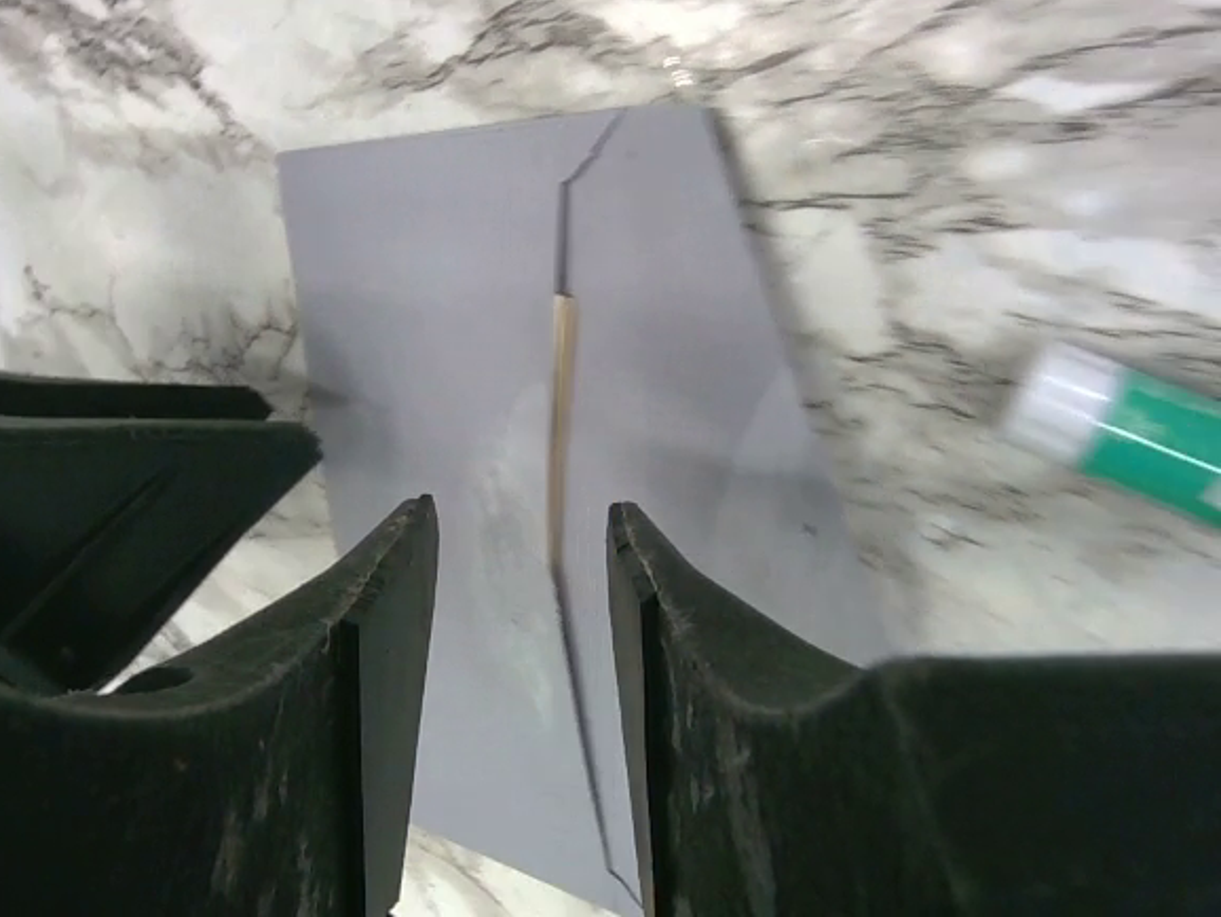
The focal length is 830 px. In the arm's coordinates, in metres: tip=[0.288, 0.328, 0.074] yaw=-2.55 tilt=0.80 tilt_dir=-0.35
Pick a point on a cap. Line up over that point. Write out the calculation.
Cap: at (1067, 389)
Spot straight below the gripper: (650, 446)
Error right in the picture ≈ 0.082 m
Error up in the picture ≈ 0.025 m
Picture right, in the arm's axes = (cos(yaw), sin(yaw)) = (cos(-2.55), sin(-2.55)) = (-0.830, -0.558)
Picture up, in the arm's axes = (-sin(yaw), cos(yaw)) = (0.558, -0.830)
Move = error right × picture right + error up × picture up = 0.082 × (-0.830, -0.558) + 0.025 × (0.558, -0.830) = (-0.054, -0.067) m
Goal = tip + move = (0.288, 0.328) + (-0.054, -0.067) = (0.234, 0.261) m
Distance to move = √((-0.054)² + (-0.067)²) = 0.086 m
Lined up already (within 0.02 m)? 0.086 ≥ 0.02, so no
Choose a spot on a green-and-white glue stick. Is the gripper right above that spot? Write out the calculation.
Green-and-white glue stick: at (1129, 429)
Spot straight below the gripper: (650, 446)
Error right in the picture ≈ 0.091 m
Error up in the picture ≈ 0.019 m
Picture right, in the arm's axes = (cos(yaw), sin(yaw)) = (cos(-2.55), sin(-2.55)) = (-0.830, -0.558)
Picture up, in the arm's axes = (-sin(yaw), cos(yaw)) = (0.558, -0.830)
Move = error right × picture right + error up × picture up = 0.091 × (-0.830, -0.558) + 0.019 × (0.558, -0.830) = (-0.065, -0.067) m
Goal = tip + move = (0.288, 0.328) + (-0.065, -0.067) = (0.223, 0.261) m
Distance to move = √((-0.065)² + (-0.067)²) = 0.093 m
Lined up (within 0.02 m)? 0.093 ≥ 0.02, so no
